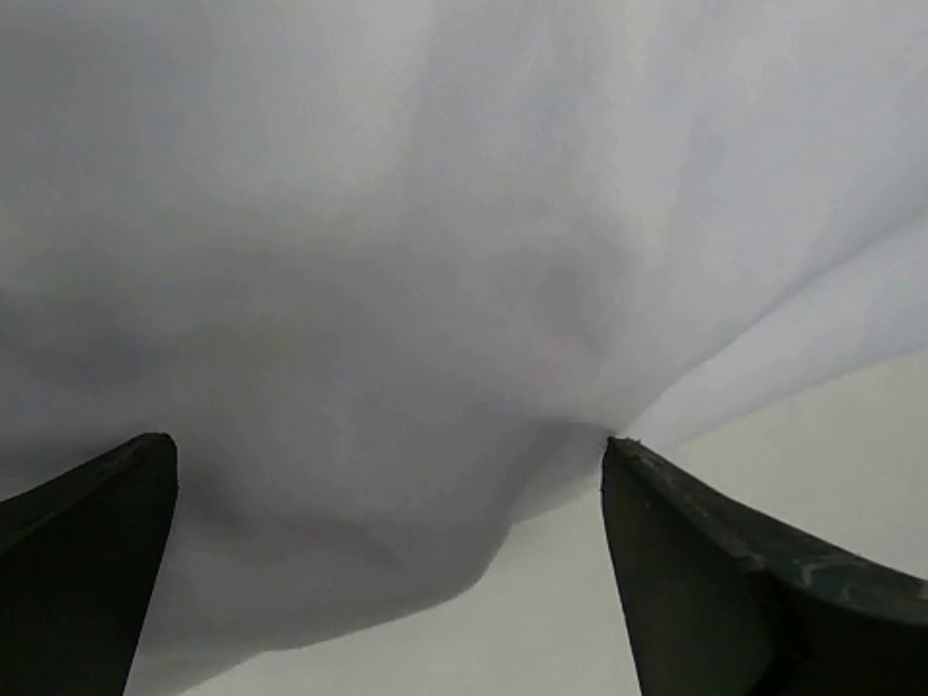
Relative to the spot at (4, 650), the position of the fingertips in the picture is higher.
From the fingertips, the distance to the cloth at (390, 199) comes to 0.049 metres.
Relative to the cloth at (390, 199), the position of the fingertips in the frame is lower.
